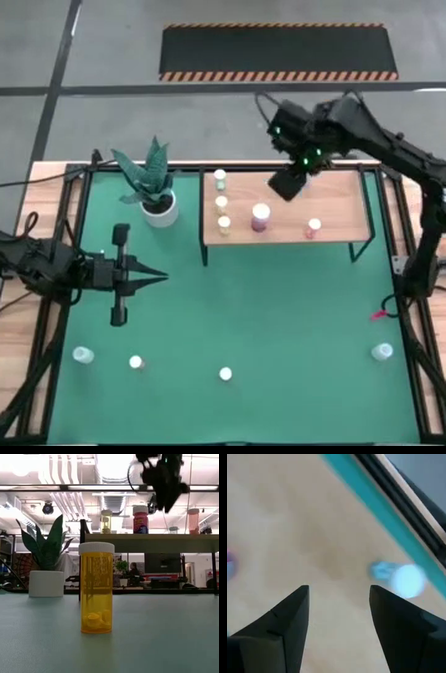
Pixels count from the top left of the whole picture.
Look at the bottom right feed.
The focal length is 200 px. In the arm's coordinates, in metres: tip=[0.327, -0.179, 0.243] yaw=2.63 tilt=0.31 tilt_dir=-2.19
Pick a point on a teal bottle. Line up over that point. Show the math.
Teal bottle: pixel (399, 578)
Spot straight below the gripper: (331, 575)
Error right in the image ≈ 0.048 m
Error up in the image ≈ 0.004 m
Image right, in the arm's axes = (cos(yaw), sin(yaw)) = (cos(2.63), sin(2.63)) = (-0.872, 0.490)
Image up, in the arm's axes = (-sin(yaw), cos(yaw)) = (-0.490, -0.872)
Move = error right · image right + error up · image up = 0.048 · (-0.872, 0.490) + 0.004 · (-0.490, -0.872) = (-0.044, 0.020) m
Target = tip + move = (0.327, -0.179) + (-0.044, 0.020) = (0.283, -0.159) m
Length of the move = √((-0.044)² + 0.020²) = 0.048 m
Lined up already (within 0.02 m)? 0.048 ≥ 0.02, so no
